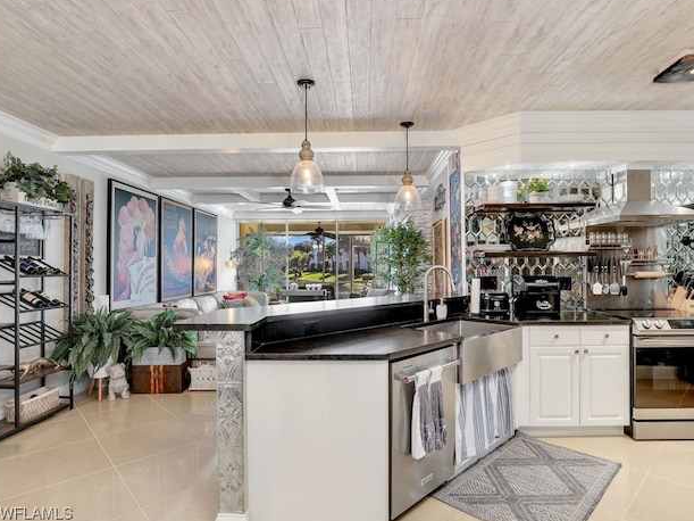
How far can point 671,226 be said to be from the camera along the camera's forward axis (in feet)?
12.7

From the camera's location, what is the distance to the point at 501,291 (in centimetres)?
396

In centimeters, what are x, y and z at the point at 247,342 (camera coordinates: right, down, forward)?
(-51, 42, 210)

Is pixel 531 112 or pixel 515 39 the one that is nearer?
pixel 515 39

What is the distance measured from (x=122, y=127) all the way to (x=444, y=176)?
11.9 feet

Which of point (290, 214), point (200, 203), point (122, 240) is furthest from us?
point (290, 214)

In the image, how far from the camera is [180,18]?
219 cm

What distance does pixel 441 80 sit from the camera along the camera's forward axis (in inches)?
115

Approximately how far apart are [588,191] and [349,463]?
11.6ft

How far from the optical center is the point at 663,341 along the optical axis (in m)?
3.21

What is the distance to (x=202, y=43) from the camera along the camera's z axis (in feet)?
8.00

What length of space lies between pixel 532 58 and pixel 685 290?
266 cm

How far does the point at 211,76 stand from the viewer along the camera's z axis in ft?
9.43

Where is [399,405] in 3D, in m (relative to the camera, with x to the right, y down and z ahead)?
(0.27, 0.76, 2.16)

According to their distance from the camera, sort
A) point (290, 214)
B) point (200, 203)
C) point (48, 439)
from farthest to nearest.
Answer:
point (290, 214), point (200, 203), point (48, 439)

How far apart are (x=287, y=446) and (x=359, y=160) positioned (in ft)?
13.2

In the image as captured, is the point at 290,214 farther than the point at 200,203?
Yes

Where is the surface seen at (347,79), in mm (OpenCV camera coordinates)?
(0, -1284, 2902)

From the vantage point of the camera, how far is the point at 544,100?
3319mm

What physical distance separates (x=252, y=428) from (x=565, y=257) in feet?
11.0

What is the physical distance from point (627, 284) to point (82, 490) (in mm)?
4647

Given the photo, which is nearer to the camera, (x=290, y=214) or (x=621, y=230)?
(x=621, y=230)

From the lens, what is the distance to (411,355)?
7.42 feet
